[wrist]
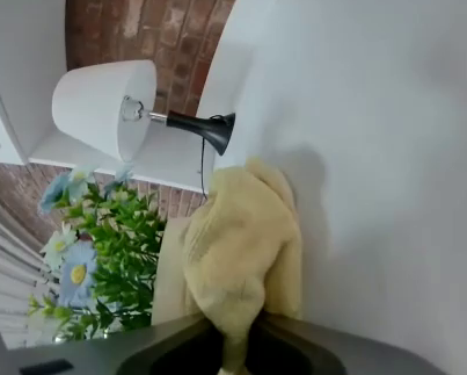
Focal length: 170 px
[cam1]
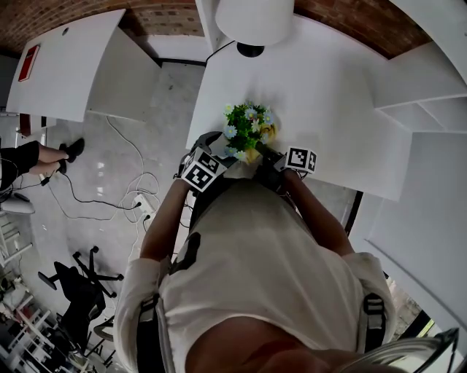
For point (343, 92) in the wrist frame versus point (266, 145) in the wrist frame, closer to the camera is point (343, 92) in the wrist frame.
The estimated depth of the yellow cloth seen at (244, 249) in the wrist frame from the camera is 9.3 cm.
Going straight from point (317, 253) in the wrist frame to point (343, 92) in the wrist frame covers 10.5 cm.
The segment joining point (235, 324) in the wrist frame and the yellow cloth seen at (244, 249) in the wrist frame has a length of 4.1 cm.
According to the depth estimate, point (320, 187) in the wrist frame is 10.5 cm from the camera.
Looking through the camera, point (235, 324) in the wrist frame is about 7.3 cm away.
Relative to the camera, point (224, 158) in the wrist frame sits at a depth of 38.2 cm.
